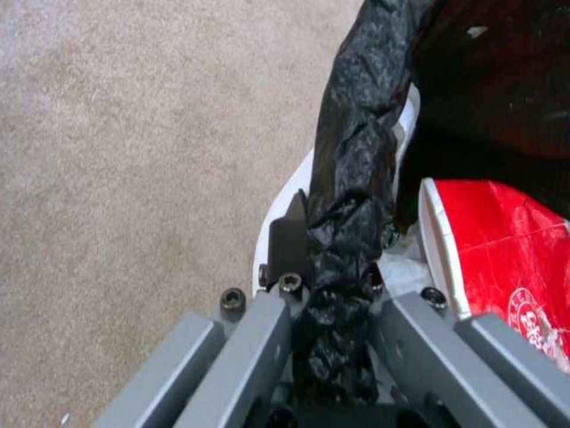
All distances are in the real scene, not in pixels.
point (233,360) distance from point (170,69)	0.606 metres
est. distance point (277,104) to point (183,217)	0.327 metres
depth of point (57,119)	0.448 metres
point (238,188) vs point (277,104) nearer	point (238,188)
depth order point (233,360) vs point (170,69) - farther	point (170,69)
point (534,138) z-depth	0.181 metres
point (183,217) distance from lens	0.460 metres
